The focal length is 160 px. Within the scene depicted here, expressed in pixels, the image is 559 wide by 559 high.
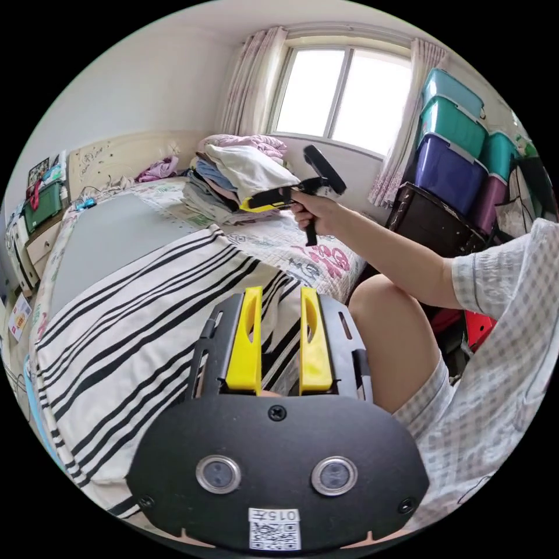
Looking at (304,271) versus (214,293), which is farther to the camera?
(304,271)

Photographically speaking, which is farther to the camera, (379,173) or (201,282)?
(379,173)

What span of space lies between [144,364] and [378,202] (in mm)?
2012

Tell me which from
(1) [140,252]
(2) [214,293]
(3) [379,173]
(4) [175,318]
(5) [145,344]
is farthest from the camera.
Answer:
(3) [379,173]

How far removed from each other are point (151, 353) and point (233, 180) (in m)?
0.73

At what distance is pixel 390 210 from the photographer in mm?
1480

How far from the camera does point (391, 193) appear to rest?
123.4cm

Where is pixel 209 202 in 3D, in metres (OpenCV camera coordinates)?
(-0.367, -0.421, 0.738)

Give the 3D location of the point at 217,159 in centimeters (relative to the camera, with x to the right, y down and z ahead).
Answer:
(-32.8, -64.6, 65.9)

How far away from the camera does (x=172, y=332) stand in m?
0.26

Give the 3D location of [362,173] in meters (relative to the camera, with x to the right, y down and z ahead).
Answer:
(0.937, -1.274, 1.491)

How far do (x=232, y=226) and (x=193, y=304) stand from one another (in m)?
0.49

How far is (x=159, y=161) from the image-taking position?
1.56 m

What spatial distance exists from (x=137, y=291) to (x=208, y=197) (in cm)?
65.9

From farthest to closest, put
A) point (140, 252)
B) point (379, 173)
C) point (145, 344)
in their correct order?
point (379, 173) → point (140, 252) → point (145, 344)

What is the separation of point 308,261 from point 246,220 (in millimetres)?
404

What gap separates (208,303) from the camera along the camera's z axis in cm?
32.3

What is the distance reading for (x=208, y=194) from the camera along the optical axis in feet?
2.46

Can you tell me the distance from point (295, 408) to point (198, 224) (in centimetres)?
78.3

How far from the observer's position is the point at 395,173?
115.0 centimetres

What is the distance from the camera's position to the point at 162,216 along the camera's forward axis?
26.02 inches

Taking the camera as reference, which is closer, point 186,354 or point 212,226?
point 186,354

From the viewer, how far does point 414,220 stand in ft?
2.83
